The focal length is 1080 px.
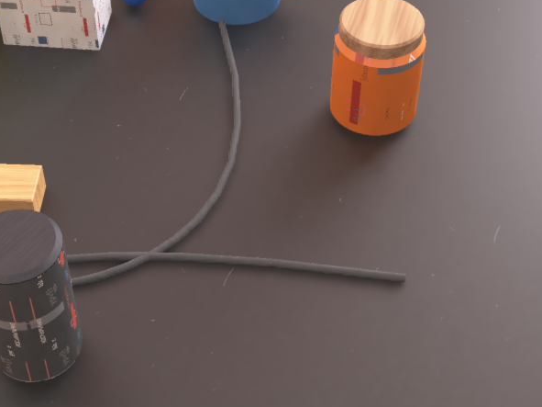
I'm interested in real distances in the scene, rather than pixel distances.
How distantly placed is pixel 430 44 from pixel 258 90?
18.1cm

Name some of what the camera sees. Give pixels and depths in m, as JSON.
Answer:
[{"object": "can", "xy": [25, 294], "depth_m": 0.709}, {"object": "jar", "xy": [377, 65], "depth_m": 0.905}]

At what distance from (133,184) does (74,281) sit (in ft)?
0.387

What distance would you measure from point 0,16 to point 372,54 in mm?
370

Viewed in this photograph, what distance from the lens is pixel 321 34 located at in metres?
1.068

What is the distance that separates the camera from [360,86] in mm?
925

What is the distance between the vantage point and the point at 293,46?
105.5 cm

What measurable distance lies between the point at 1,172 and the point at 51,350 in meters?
0.198

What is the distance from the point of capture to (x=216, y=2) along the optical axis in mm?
1062

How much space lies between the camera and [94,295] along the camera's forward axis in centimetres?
84.2

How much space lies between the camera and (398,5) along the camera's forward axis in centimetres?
93.0

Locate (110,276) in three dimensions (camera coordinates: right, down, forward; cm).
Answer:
(-12.7, 5.8, 85.3)

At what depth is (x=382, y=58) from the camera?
2.958ft

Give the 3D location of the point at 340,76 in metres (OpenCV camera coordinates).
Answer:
(0.060, -0.109, 0.936)

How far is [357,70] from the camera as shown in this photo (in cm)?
91.4
